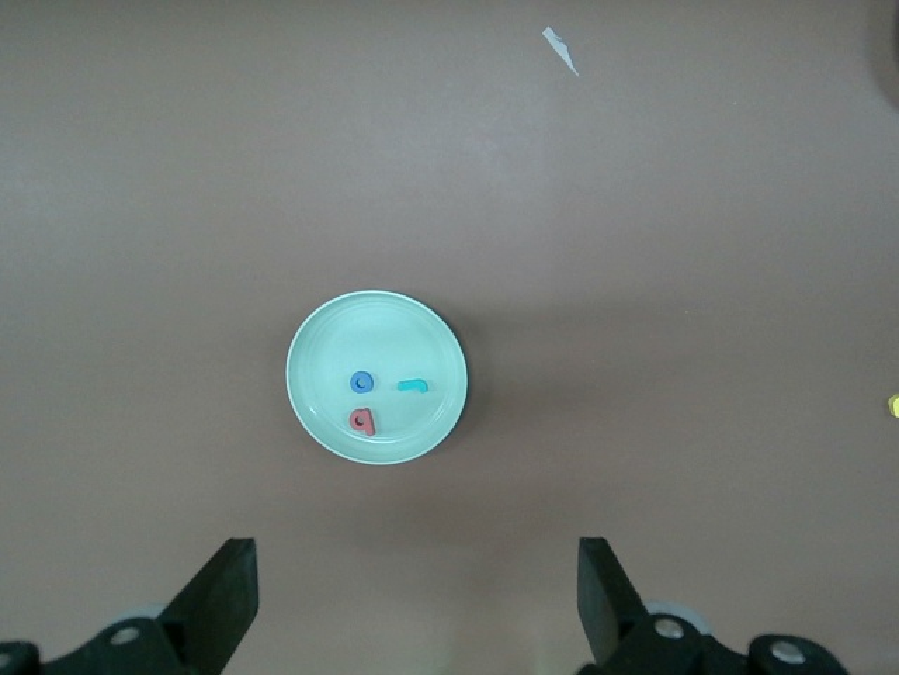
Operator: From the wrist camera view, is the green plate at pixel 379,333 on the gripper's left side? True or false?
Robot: True.
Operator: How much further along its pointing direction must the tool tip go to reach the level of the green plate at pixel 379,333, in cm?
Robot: I'd say 44.2 cm.
